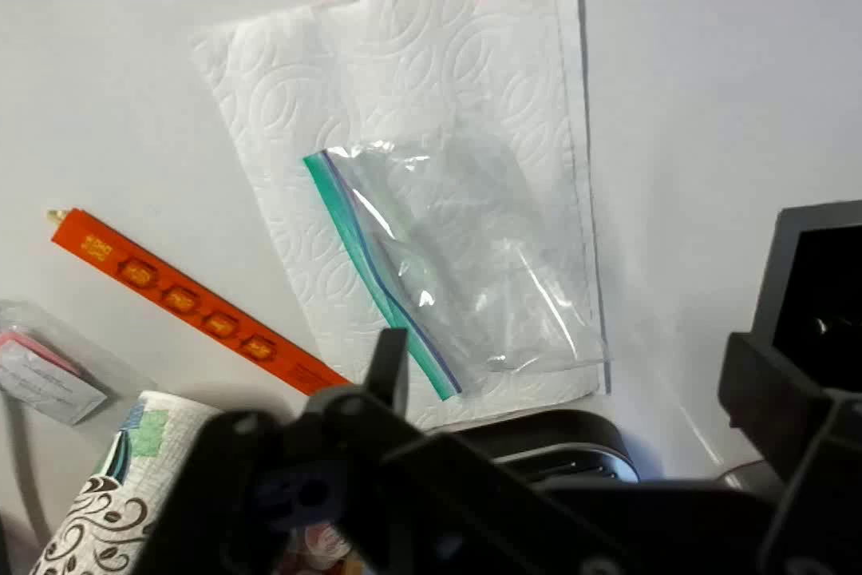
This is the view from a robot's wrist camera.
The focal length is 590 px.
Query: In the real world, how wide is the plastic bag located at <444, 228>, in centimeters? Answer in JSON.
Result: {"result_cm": 11.2}
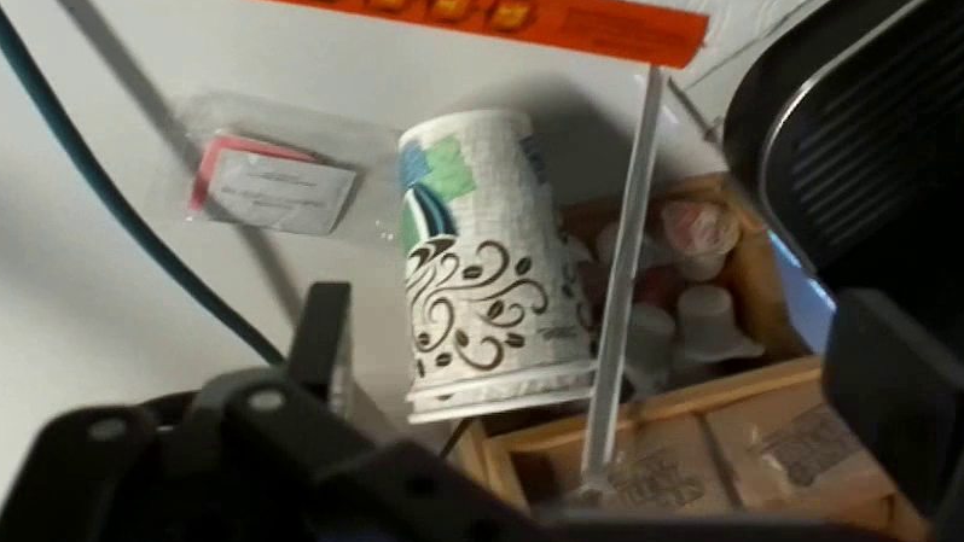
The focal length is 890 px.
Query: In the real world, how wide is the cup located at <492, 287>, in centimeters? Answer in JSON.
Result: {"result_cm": 6.7}
